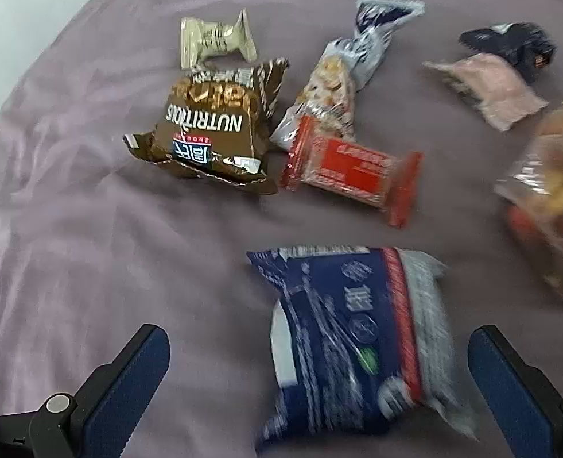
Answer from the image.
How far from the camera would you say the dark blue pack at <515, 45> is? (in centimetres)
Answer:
16.7
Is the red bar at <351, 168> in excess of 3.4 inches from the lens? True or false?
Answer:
true
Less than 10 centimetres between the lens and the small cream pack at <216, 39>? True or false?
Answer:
false
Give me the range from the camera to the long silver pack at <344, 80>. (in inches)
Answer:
6.8
